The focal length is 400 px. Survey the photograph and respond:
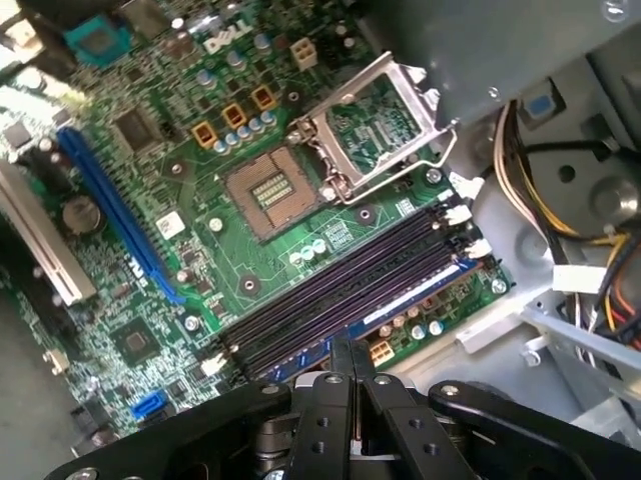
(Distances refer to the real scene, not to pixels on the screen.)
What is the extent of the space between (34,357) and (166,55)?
18.1 cm

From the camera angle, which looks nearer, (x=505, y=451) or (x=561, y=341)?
(x=505, y=451)

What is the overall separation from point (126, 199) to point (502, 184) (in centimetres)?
20.9

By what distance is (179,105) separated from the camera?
215 mm

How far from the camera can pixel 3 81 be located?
21.2 centimetres

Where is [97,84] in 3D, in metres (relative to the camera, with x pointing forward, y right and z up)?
(0.213, -0.122, 0.087)

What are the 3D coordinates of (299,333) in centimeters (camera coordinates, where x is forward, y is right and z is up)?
(21.7, -1.2, -4.9)

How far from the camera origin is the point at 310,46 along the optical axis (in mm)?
202

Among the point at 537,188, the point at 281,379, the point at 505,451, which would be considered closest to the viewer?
the point at 505,451

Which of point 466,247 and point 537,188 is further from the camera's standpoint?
point 537,188

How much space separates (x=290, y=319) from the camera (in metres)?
0.217

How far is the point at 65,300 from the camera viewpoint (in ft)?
0.672

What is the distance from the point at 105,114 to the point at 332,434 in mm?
209

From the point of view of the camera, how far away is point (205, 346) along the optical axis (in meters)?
0.205

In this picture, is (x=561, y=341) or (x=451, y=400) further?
(x=561, y=341)

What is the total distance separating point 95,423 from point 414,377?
184 millimetres

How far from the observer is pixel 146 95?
0.703 feet

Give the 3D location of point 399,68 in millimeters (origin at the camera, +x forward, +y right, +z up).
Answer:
(192, 38, 86)

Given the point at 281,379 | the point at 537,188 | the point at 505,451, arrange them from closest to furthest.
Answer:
1. the point at 505,451
2. the point at 281,379
3. the point at 537,188

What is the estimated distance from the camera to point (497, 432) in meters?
0.095

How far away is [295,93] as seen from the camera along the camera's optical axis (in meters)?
0.215

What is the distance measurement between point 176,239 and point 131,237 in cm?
2.3

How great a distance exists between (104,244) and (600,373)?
26.3 centimetres
